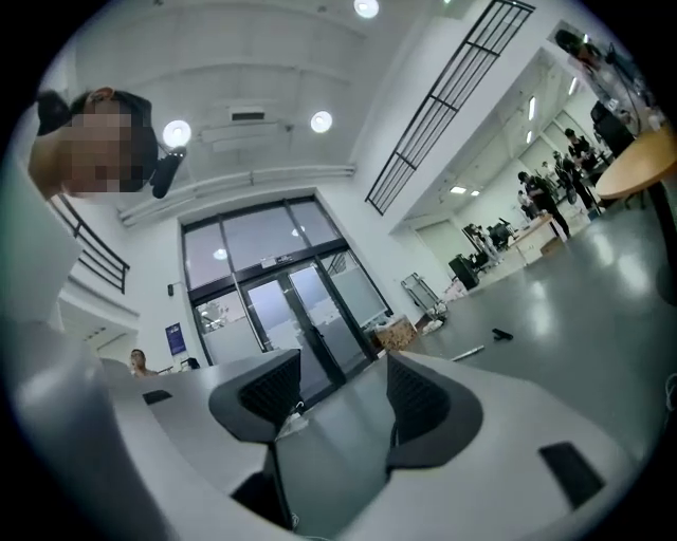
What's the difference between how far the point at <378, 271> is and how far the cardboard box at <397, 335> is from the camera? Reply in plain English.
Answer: The gap is 0.82m.
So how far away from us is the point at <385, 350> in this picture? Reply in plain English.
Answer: Estimated at 2.97m.
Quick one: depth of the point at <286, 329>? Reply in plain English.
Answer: Around 2.66m.
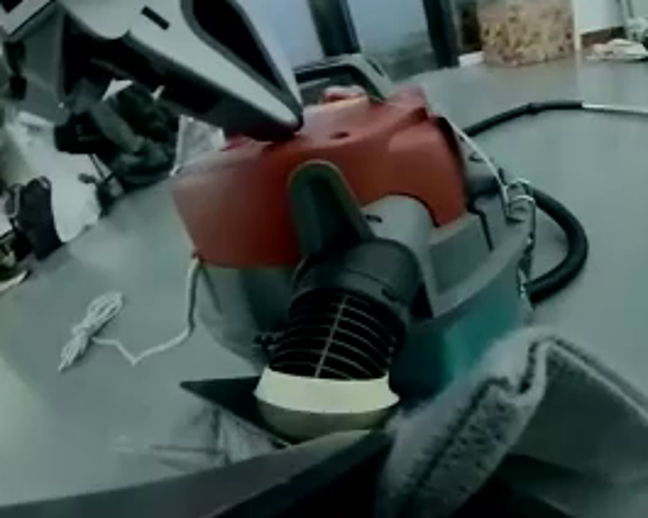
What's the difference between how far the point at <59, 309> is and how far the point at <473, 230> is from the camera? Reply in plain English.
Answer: The gap is 1.11m.
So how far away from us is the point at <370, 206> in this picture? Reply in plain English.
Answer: Estimated at 0.21m.
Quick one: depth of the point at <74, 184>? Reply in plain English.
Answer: Around 2.19m.
